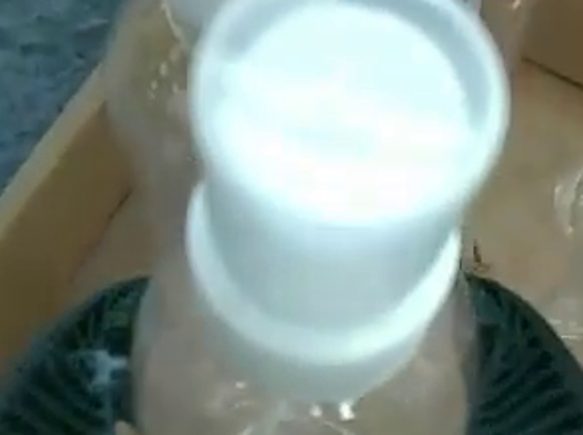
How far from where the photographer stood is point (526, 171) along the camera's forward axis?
21.2 cm

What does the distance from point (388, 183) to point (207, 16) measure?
0.048 m

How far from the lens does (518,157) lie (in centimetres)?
21.3

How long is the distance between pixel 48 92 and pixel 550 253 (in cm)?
12.4

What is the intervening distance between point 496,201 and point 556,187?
0.050ft

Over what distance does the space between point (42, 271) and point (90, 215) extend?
0.016 m

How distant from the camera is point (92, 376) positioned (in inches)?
3.91

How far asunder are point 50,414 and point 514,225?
13.8cm

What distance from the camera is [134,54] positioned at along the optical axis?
0.126 m

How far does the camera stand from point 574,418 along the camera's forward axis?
0.095m

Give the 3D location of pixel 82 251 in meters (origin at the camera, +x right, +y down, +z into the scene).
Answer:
(-0.045, 0.007, 0.197)

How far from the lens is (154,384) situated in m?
0.101

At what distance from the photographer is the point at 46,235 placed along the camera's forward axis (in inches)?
6.94

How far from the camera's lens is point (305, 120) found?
0.061 meters

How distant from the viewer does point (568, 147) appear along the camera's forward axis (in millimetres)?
214

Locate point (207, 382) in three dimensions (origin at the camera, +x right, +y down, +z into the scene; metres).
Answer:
(-0.009, 0.017, 0.097)

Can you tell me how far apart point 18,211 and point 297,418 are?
0.278ft

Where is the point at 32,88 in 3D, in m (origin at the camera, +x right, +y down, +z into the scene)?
(-0.062, -0.031, 0.217)
